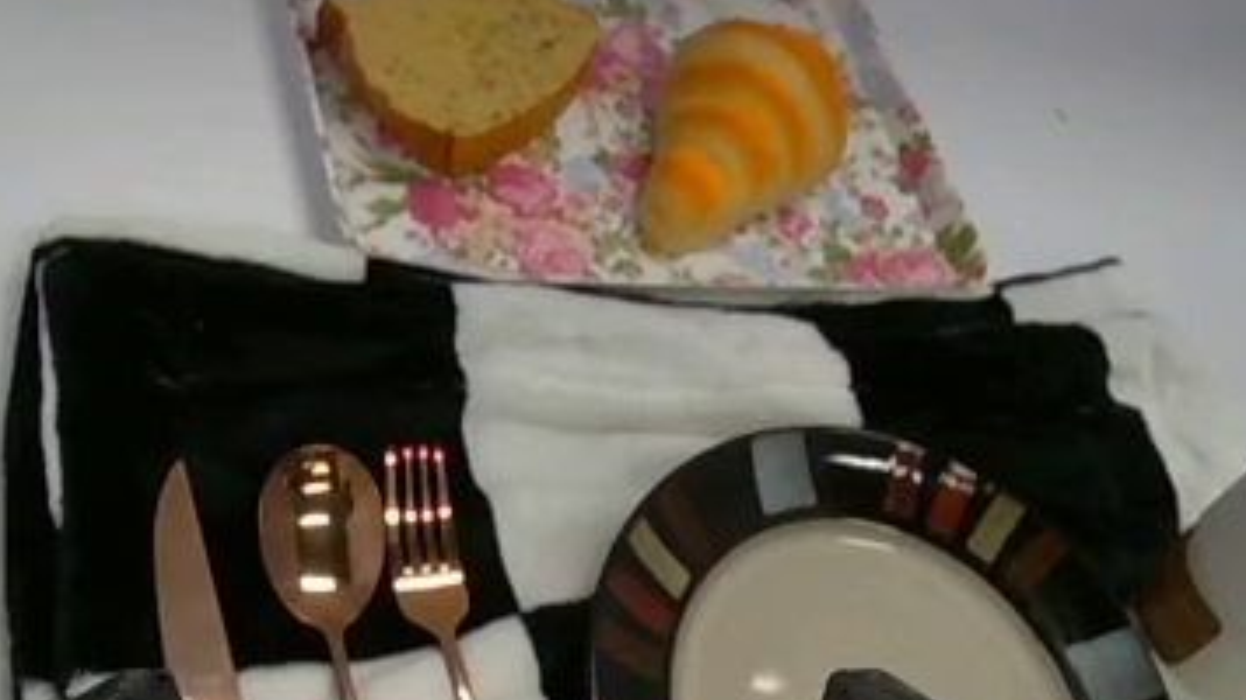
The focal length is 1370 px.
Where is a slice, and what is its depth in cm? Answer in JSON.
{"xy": [463, 54], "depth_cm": 53.4}
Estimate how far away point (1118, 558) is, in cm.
53.1
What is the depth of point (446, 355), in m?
0.46
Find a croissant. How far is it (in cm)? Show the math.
Location: (754, 127)
Edges: (658, 126), (836, 165)
Size in pixels = √((836 - 658)² + (165 - 126)²) = 182 px
Actual size ≈ 7.9 cm
Distance from the camera = focal length · actual size / size in pixels = 1370 · 7.9 / 182 = 59.5 cm
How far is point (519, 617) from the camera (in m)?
0.43
